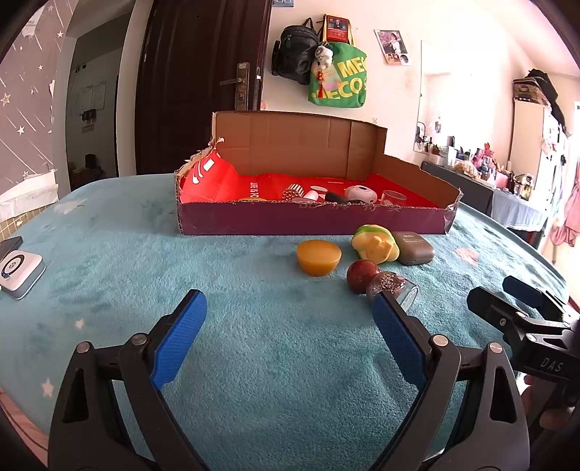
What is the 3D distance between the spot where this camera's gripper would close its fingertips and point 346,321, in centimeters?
4.6

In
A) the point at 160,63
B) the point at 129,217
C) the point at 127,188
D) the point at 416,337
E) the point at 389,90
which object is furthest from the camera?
the point at 389,90

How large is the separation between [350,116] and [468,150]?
1039mm

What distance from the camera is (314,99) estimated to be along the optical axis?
1.02m

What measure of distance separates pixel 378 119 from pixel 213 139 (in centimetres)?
119.9

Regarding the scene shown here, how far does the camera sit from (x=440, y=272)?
0.615 feet

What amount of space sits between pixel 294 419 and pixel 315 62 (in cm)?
124.4

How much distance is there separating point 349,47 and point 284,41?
0.35 meters

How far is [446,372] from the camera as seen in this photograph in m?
0.05

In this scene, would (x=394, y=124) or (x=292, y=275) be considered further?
(x=394, y=124)

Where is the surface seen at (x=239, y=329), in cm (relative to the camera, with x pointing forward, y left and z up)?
(12.3, 2.9, -5.9)

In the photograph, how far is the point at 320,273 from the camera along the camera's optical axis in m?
0.17

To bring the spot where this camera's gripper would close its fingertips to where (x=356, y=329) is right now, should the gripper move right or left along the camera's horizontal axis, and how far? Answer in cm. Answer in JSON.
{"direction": "right", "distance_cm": 4.4}

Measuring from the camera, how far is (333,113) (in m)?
1.17

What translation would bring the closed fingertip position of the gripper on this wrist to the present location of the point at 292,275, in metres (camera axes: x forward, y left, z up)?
(0.045, -0.004, -0.001)

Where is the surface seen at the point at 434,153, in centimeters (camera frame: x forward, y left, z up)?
(125.4, -102.3, 54.1)

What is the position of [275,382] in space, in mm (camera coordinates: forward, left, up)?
(93, 6, -75)

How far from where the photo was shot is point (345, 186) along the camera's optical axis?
440 millimetres

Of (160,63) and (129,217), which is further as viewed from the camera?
(160,63)

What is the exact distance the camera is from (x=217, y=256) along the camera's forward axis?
19.0 centimetres

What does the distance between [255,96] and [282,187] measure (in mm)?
711

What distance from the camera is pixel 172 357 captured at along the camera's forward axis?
0.227ft

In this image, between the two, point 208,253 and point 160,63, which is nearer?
point 208,253

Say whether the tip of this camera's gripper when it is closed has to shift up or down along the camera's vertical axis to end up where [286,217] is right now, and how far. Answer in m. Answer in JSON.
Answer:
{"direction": "up", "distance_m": 0.048}

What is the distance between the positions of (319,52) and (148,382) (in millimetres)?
1222

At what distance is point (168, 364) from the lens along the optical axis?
6.5 centimetres

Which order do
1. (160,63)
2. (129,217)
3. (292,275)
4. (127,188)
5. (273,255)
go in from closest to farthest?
(292,275), (273,255), (129,217), (127,188), (160,63)
